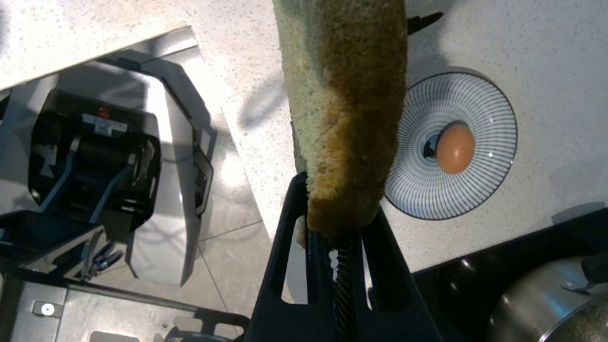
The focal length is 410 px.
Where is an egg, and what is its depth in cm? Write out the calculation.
Location: (457, 143)
Edges: (455, 124), (455, 173)
Size in pixels = 173 - 124 = 49 px
Physical size: about 5.6 cm
Depth = focal length * physical size / size in pixels = 410 * 5.6 / 49 = 46.9 cm
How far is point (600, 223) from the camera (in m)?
0.59
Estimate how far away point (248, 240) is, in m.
1.44
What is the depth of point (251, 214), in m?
1.42
